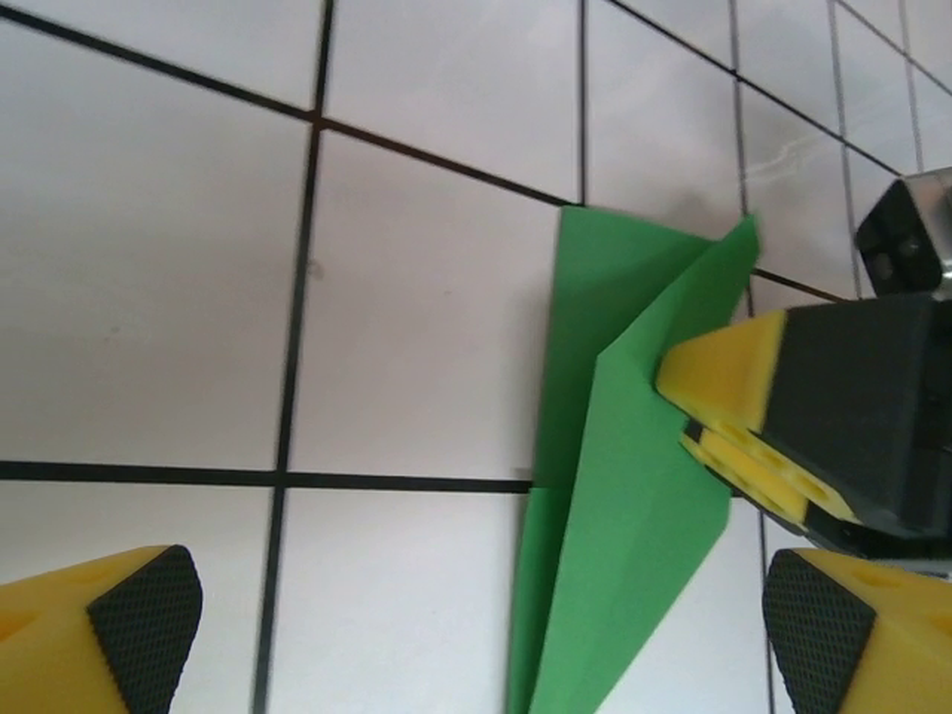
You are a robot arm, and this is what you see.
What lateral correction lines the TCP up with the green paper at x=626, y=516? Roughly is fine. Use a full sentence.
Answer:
The left-right offset of the green paper at x=626, y=516 with respect to the end effector is 5 cm right.
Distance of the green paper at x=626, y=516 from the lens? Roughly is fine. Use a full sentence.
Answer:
The green paper at x=626, y=516 lies at roughly 18 cm from the camera.
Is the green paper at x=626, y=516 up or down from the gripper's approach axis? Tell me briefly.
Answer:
It's down.
